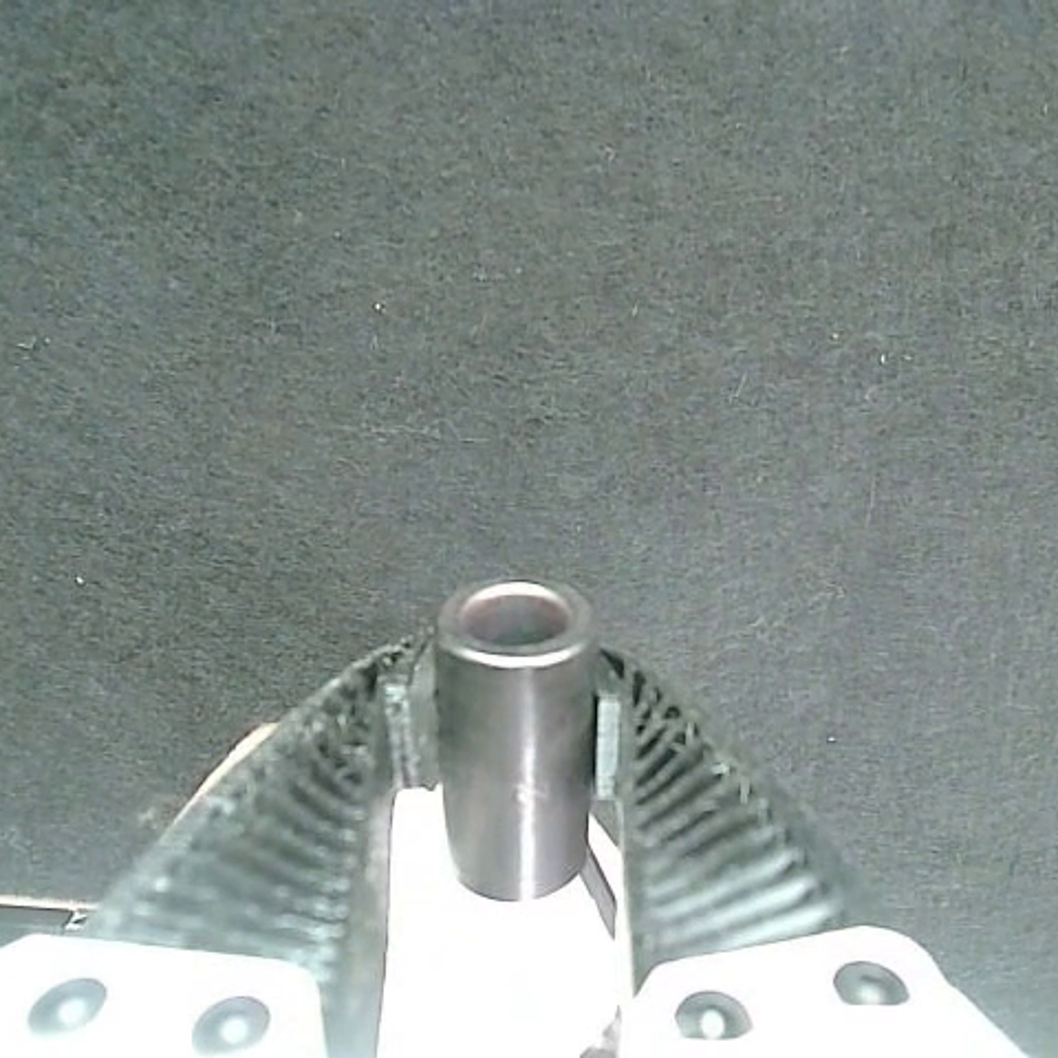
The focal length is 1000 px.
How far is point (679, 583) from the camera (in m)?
0.233
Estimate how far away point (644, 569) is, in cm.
23.2
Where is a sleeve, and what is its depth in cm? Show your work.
Position in the image: (519, 752)
Endpoints: (519, 583), (519, 900)
Span in the image = 900 - 583 = 317 px
True span ~ 4.1 cm
Depth = focal length * true span / span in the image = 1000 * 4.1 / 317 = 12.9 cm
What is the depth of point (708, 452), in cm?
22.4
